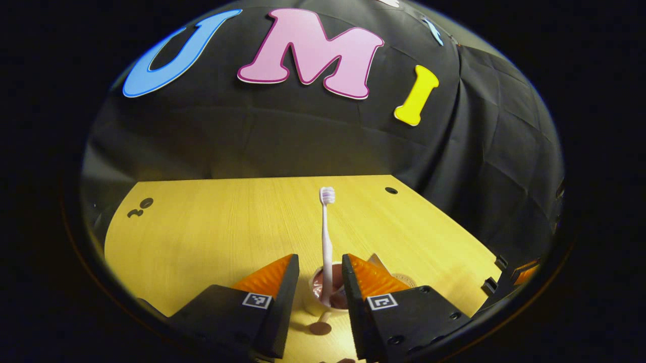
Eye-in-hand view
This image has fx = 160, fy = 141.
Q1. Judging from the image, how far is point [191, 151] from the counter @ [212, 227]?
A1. 23.5 cm

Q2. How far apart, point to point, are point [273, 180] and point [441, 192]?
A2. 79.3 cm

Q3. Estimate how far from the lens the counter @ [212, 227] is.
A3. 27.5 cm

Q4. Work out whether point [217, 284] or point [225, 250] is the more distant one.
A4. point [225, 250]

